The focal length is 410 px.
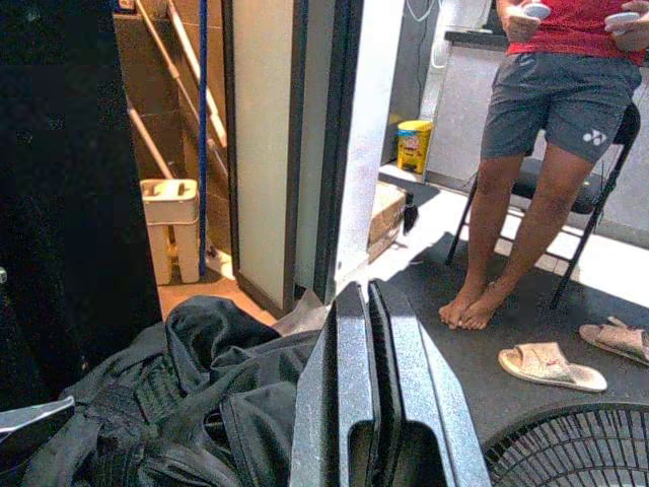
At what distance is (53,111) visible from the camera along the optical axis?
12.45 inches

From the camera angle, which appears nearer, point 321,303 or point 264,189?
point 264,189

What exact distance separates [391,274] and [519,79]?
2.444ft

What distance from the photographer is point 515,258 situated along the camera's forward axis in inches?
48.56

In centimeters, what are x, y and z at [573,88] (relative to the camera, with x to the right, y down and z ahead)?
(63.3, -38.3, 103.0)

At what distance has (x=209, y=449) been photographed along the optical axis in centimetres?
28.5

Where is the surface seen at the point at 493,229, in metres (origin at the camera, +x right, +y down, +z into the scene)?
(0.525, -0.031, 1.265)

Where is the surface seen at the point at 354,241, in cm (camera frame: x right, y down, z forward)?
(9.9, 0.7, 132.8)

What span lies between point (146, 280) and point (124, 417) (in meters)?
0.154

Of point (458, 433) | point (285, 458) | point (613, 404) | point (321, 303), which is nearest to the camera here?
point (458, 433)

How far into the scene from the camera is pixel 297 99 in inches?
36.02

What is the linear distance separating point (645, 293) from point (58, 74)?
1.884 meters

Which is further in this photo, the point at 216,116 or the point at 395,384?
the point at 216,116

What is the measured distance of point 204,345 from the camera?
15.18 inches

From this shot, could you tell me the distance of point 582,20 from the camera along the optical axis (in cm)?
101.2

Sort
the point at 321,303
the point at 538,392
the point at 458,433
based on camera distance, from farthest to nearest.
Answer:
1. the point at 321,303
2. the point at 538,392
3. the point at 458,433

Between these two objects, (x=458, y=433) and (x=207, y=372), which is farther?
(x=207, y=372)

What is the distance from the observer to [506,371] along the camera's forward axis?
1.128 m

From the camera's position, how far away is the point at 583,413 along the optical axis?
33.8cm

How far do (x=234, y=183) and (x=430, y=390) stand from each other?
1.185 m

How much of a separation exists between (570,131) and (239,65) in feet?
2.840

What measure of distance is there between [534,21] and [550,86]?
0.174 meters

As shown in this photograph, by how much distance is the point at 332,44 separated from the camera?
38.18 inches
